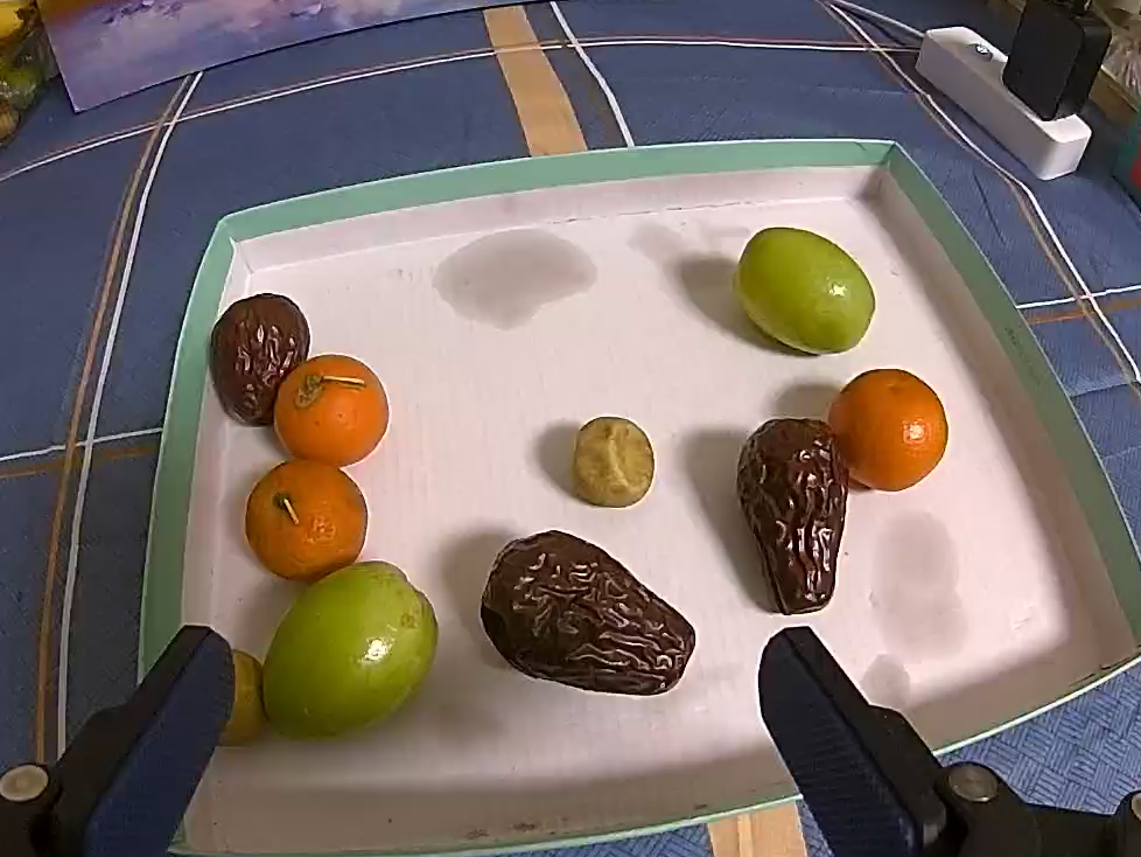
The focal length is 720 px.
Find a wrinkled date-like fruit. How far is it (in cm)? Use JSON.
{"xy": [796, 482], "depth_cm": 18.1}
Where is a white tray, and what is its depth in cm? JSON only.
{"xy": [530, 298], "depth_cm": 26.0}
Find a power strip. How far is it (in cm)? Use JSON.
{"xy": [958, 61], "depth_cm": 31.0}
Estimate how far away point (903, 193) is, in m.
0.258
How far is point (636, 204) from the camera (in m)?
0.278
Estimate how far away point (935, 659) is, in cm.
17.5
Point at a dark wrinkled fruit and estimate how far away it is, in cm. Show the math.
Location: (562, 608)
Opposite edges: (489, 579), (686, 661)
Size in pixels = √((686 - 489)² + (661 - 579)²) = 213 px
Real size ≈ 5.4 cm
Distance from the camera = focal length × real size / size in pixels = 720 × 5.4 / 213 = 18.3 cm
